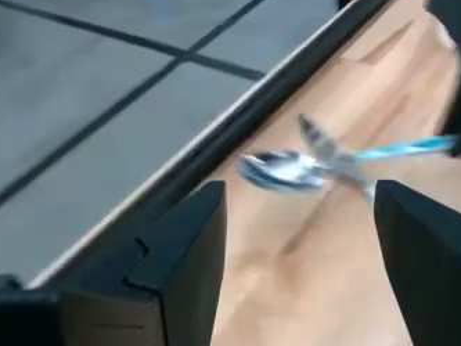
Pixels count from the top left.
What is the separation between the fingertips and the teal-and-white handle? Tell me briefly.
=> Estimated at 241 mm.
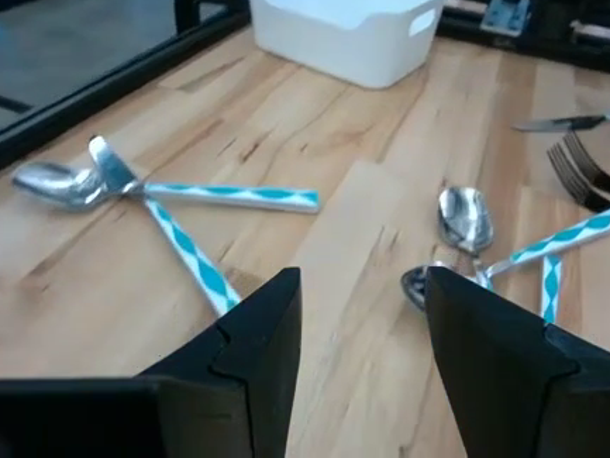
What is the separation between the fingertips and the spoon seen at (464, 217)? Tell me briefly.
=> Estimated at 214 mm.
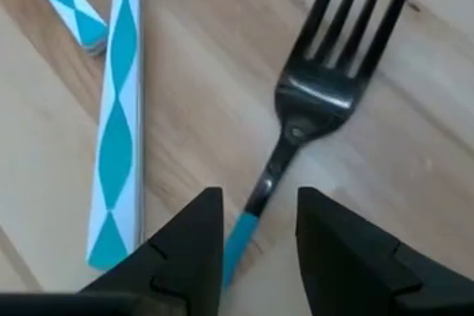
What is the separation between the fingertips and the teal handle seen at (239, 238)? Tell me briefly.
=> Estimated at 21 mm.
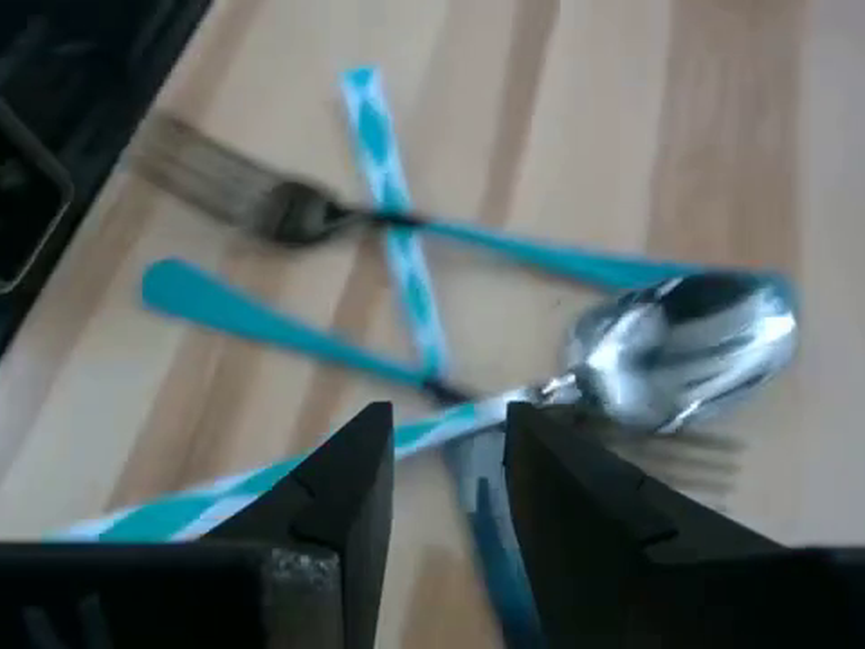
What is the separation between the fingertips and the plain teal handle seen at (184, 291)? Tell me briefly.
=> Estimated at 110 mm.
